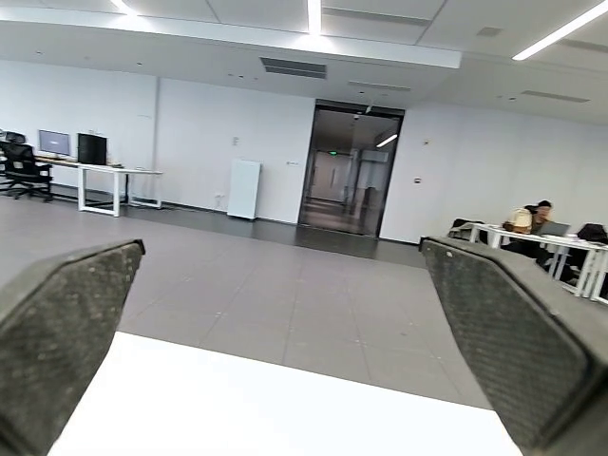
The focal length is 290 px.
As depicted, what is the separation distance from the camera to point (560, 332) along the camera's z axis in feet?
0.158

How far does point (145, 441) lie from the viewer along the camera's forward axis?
12.19 inches

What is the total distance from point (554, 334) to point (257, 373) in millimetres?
440

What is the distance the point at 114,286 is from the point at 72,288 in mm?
16

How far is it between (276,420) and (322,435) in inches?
2.30

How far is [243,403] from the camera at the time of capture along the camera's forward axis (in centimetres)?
37.8

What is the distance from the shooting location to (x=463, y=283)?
74 millimetres

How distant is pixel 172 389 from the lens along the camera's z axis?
1.252 feet

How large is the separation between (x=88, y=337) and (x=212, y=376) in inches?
15.61

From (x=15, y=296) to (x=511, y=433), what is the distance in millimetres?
101

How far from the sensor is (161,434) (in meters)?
0.320

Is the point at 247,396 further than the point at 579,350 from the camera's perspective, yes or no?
Yes

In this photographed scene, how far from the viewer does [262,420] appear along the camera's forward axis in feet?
1.174

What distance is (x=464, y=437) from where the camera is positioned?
1.252 feet

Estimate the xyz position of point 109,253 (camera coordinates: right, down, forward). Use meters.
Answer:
(-0.050, 0.005, 0.077)

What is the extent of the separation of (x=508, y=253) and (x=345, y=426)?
0.385 metres

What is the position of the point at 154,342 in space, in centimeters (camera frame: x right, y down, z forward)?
(-23.0, 17.2, 46.7)

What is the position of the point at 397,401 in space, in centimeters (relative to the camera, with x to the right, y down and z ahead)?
(14.9, 24.4, 42.5)

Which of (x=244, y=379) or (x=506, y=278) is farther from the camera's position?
(x=244, y=379)

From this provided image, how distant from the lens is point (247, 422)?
35.2 centimetres

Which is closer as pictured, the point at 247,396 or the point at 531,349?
the point at 531,349
